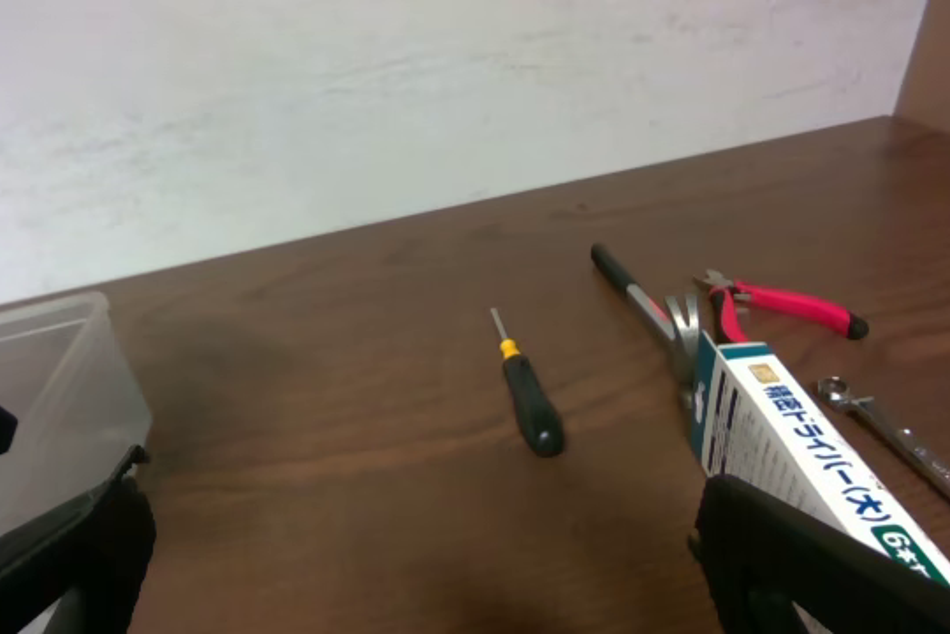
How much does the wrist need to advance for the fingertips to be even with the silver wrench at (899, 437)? Around 15.4 cm forward.
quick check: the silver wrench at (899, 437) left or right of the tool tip My answer: right.
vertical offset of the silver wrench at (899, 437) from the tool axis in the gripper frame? Go 9.6 cm down.
